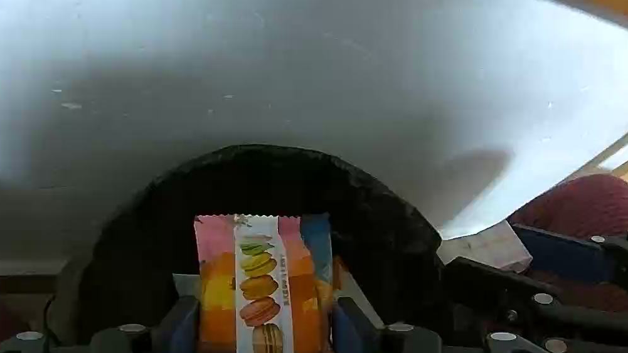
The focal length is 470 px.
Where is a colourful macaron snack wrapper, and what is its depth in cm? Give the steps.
Position in the image: (266, 292)
Opposite edges: (201, 305), (329, 311)
Apparent size = √((329 - 201)² + (311 - 305)²) = 128 px
True size ≈ 3.9 cm
Depth = focal length × true size / apparent size = 470 × 3.9 / 128 = 14.3 cm
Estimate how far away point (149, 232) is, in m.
0.34
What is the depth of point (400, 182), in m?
0.49
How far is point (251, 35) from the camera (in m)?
0.28
